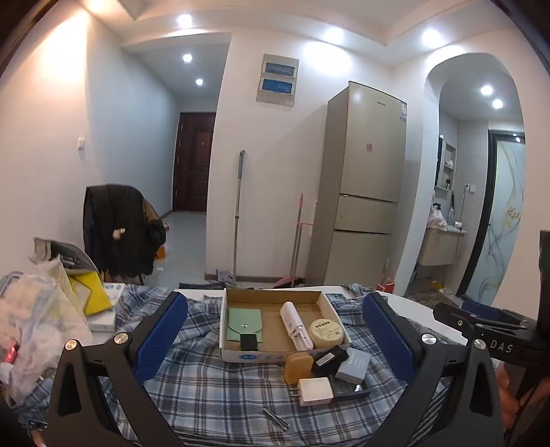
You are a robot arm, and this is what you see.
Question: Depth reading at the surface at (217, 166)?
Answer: around 1.65m

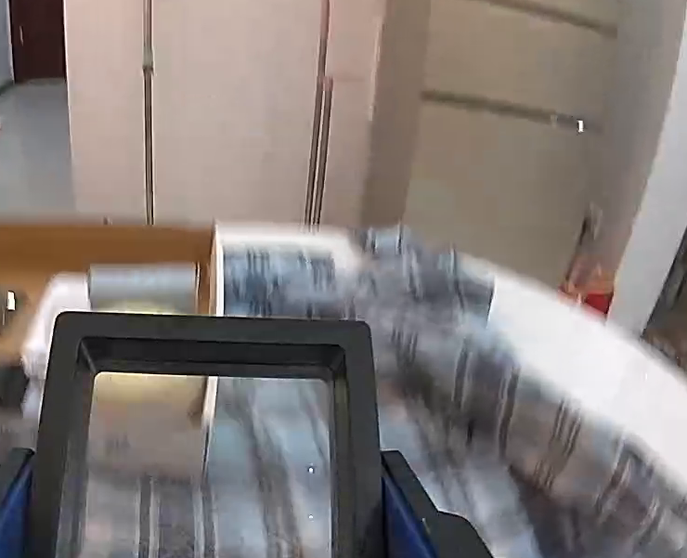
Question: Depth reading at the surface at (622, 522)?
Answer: around 0.24m

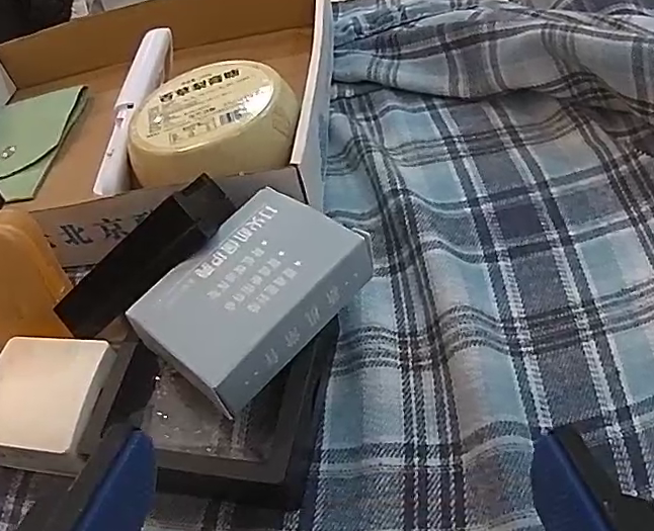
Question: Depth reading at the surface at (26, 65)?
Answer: around 0.38m

